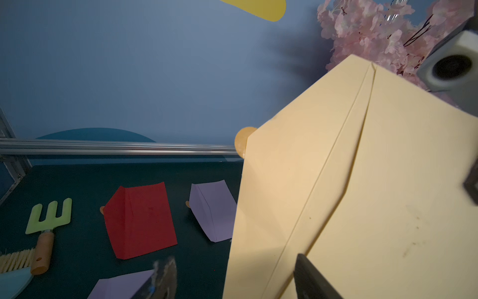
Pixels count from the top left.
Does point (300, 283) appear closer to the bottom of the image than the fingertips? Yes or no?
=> yes
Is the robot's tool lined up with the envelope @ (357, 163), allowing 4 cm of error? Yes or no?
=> no
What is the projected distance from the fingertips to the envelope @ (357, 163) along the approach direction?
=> roughly 3.4 cm
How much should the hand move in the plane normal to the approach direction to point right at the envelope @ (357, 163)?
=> right: 7.9 cm / up: 3.9 cm
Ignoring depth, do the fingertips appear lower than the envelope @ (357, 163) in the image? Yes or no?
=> yes
